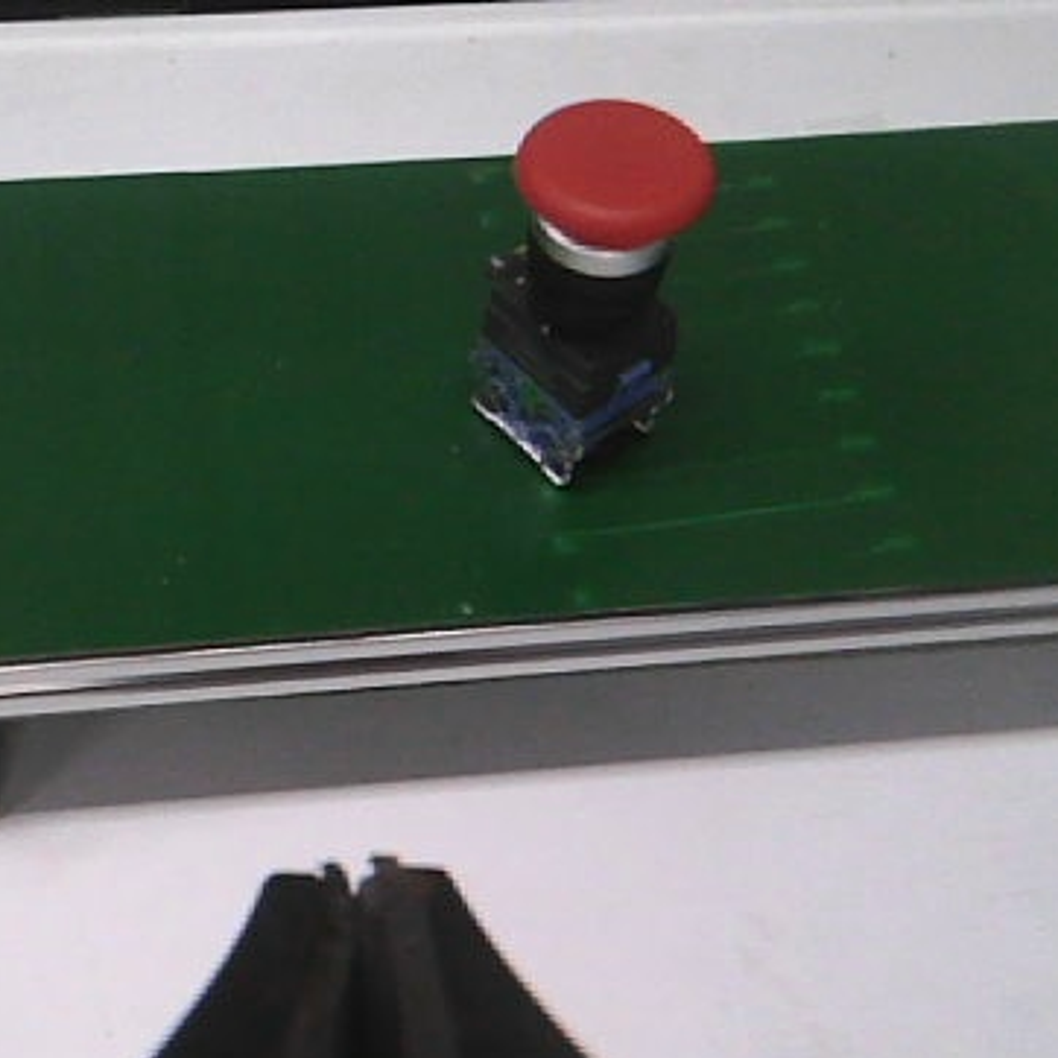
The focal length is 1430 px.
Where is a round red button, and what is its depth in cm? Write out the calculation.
Position in the image: (615, 173)
Edge pixels: (515, 175), (714, 175)
Size in the image = 714 - 515 = 199 px
True size ≈ 3.7 cm
Distance = focal length × true size / size in the image = 1430 × 3.7 / 199 = 26.6 cm
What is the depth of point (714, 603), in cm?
31.1
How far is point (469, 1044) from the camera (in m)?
0.09
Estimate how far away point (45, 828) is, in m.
0.35
